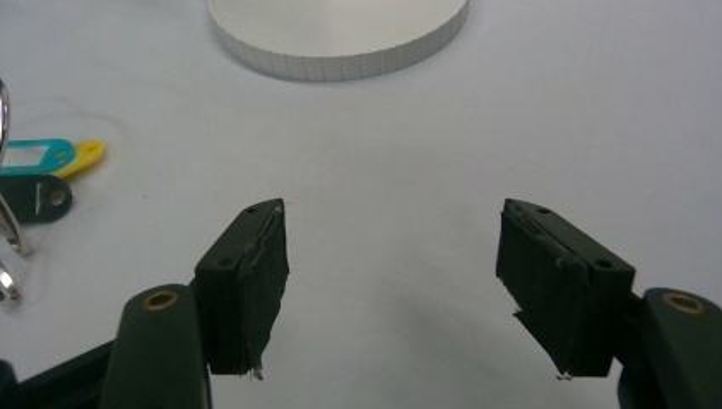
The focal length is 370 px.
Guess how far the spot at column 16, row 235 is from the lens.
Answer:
15.1 centimetres
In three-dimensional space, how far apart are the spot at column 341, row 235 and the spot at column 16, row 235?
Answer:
13.4 centimetres
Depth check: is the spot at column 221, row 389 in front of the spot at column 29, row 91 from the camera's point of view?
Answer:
Yes
